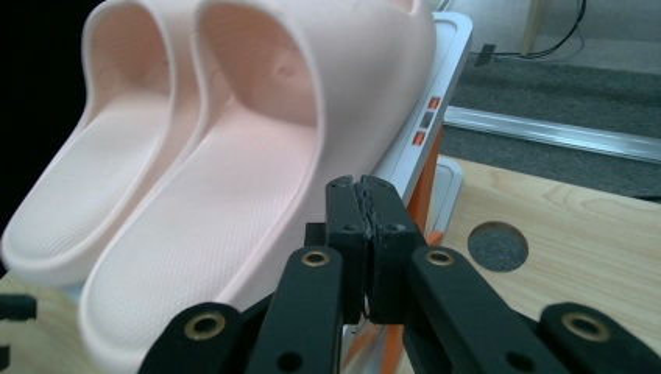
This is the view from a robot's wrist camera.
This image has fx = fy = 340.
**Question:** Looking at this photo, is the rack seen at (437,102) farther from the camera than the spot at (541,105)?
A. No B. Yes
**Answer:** A

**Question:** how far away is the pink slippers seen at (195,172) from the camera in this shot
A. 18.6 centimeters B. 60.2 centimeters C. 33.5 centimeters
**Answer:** A

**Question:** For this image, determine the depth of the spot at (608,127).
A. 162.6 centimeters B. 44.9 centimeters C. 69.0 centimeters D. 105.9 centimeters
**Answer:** D

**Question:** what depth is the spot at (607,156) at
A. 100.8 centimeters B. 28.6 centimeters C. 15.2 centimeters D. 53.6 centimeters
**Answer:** A

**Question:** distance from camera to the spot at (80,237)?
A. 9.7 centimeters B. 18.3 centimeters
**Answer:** B

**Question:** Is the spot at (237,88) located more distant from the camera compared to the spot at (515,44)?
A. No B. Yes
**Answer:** A

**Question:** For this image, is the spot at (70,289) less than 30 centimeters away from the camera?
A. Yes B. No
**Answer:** A

